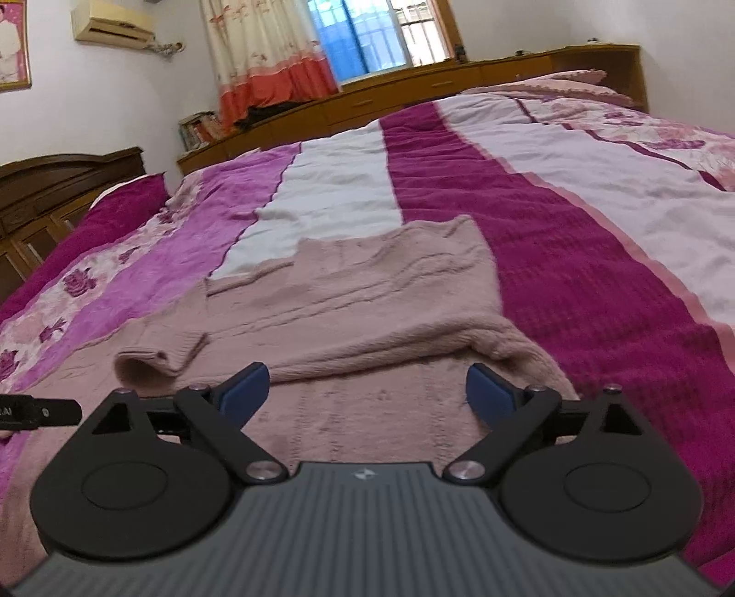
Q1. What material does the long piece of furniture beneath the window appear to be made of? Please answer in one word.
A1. Wood

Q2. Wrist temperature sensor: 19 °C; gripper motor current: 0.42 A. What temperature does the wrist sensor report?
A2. The wrist sensor reports a temperature of 19 °C.

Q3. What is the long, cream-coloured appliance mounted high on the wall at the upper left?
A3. It is an air conditioner unit.

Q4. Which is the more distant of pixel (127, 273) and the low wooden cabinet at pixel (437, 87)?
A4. low wooden cabinet at pixel (437, 87)

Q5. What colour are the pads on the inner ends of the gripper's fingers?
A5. The pads on the inner ends of the gripper's fingers are dark blue.

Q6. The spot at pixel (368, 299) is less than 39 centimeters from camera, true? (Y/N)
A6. Y.

